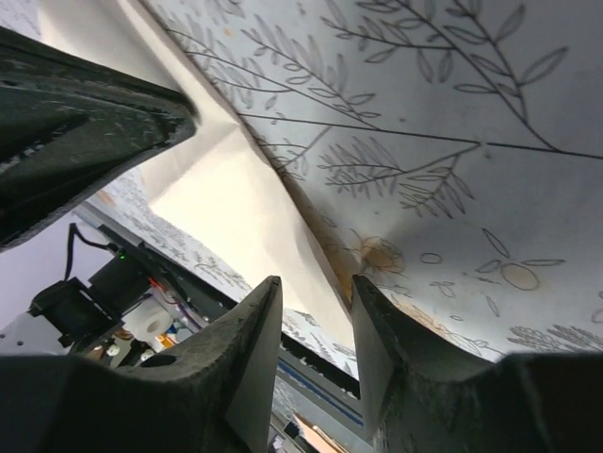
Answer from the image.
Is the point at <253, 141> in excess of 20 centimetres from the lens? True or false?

False

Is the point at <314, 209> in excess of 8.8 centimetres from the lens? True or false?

True

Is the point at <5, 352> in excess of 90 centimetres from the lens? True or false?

False

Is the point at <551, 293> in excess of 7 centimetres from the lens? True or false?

True

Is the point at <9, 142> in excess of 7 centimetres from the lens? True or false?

True

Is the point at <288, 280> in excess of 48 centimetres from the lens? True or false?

False

